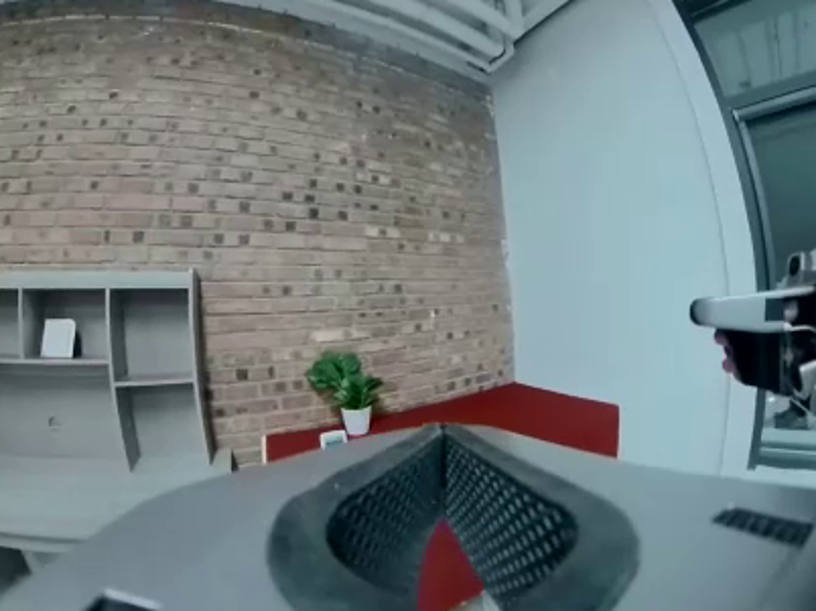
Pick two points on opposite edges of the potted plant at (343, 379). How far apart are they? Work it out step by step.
Physical span ≈ 27.0 cm
Edge pixels: (324, 353), (370, 415)
Span in the image = √((370 - 324)² + (415 - 353)²) = 77 px
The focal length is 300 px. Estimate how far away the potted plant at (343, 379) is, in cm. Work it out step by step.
Depth = focal length × physical span / span in the image = 300 × 27.0 / 77 = 105.2 cm
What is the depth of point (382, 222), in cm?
130.7
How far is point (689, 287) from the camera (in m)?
0.923
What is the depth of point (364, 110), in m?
1.305
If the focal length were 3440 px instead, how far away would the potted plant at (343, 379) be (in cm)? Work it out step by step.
Depth = focal length × physical span / span in the image = 3440 × 27.0 / 77 = 1206.2 cm
